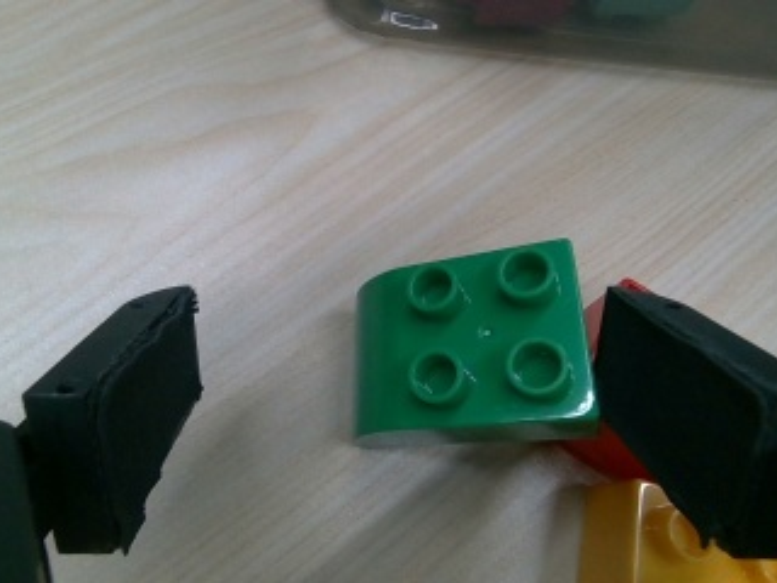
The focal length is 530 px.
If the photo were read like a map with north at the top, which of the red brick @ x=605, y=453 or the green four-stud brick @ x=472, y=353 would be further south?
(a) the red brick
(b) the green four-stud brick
a
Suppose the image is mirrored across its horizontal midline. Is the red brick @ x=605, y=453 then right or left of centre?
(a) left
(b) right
b
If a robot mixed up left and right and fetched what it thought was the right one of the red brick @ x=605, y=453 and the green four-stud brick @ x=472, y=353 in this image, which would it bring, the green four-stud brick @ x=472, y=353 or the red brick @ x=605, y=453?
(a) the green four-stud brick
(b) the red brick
a
